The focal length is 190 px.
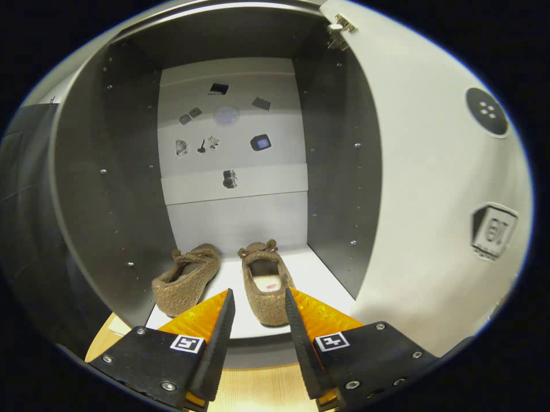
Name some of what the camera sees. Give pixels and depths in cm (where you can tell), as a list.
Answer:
- tag (493, 232)
- round dark knob (486, 111)
- cabinet door (436, 217)
- pale back panel (232, 143): 39.3 cm
- hinge (338, 28)

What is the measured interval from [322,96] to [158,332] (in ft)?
1.332

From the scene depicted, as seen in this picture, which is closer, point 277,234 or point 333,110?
point 333,110

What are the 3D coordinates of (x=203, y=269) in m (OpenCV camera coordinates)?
(-0.123, 0.126, 0.290)

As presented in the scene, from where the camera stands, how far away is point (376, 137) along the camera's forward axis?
0.187 meters

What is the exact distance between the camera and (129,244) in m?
0.218

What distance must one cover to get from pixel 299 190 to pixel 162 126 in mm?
372

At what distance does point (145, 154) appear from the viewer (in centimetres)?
29.7

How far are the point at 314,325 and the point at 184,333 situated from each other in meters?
0.072

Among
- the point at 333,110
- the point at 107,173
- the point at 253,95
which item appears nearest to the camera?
the point at 107,173

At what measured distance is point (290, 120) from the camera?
404 mm

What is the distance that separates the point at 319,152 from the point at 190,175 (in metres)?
0.282

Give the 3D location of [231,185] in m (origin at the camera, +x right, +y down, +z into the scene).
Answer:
(-0.096, -0.054, 0.410)

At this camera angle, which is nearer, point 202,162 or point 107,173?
point 107,173

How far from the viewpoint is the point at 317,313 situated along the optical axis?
0.097 meters

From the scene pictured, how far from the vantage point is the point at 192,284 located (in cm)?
24.6

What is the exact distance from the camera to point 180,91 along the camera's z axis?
1.100 feet

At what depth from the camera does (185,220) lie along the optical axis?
1.336ft
